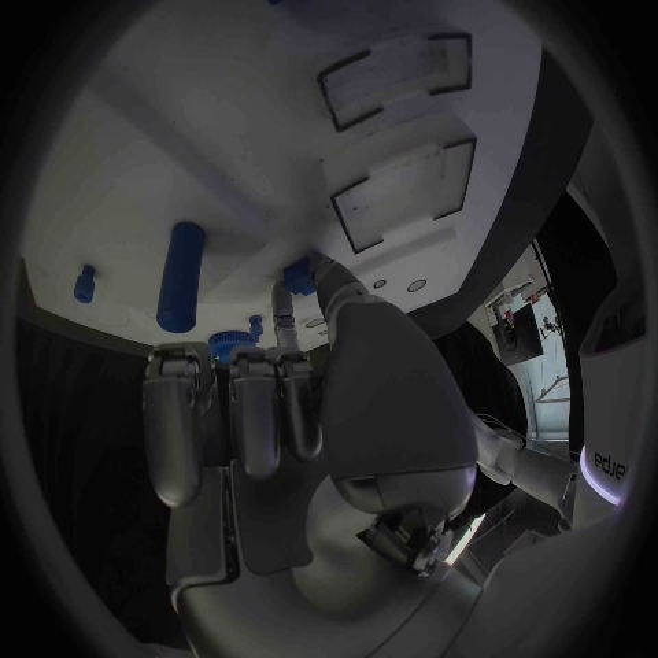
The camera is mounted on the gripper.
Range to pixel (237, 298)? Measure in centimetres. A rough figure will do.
Roughly 15 centimetres.
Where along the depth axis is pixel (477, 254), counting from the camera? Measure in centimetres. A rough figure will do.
About 16 centimetres.
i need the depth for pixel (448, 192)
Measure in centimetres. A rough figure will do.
Around 7 centimetres.
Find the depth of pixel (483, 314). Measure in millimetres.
I'd say 1187 millimetres.
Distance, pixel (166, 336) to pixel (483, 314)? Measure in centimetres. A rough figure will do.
I'd say 181 centimetres.
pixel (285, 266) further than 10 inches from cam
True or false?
False
